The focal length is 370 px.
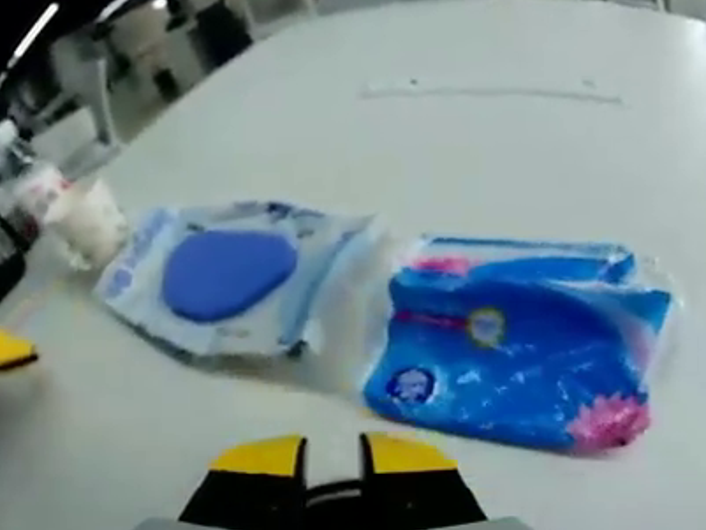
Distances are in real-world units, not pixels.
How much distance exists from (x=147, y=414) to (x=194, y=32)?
4.075 meters

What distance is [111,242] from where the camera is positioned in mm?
269

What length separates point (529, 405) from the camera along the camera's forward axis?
135 mm

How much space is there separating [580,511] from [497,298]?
0.329 ft

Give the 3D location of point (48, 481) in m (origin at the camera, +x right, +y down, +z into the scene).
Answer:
(-0.204, 0.151, 0.160)

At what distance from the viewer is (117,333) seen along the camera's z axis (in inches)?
9.44

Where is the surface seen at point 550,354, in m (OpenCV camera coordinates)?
(0.086, 0.038, 0.143)

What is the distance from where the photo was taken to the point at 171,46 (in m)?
3.239

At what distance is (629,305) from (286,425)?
16.5 cm

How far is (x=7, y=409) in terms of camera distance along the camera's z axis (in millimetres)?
214

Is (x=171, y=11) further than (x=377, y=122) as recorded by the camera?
Yes

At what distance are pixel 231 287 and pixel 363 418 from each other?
0.371ft

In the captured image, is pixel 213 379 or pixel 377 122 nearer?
pixel 213 379

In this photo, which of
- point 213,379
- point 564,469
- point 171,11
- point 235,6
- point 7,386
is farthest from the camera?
point 171,11

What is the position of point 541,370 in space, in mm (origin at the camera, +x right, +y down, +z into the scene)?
(81, 44, 141)

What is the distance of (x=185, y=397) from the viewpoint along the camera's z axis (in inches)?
7.44

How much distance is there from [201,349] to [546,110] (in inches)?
13.16

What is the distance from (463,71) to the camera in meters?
0.379

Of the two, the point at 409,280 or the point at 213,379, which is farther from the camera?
the point at 213,379

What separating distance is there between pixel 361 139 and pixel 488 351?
229 mm

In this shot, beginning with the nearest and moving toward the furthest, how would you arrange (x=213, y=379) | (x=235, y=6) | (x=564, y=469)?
(x=564, y=469)
(x=213, y=379)
(x=235, y=6)

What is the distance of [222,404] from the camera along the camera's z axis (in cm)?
18.1

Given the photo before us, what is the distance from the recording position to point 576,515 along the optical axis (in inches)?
4.10
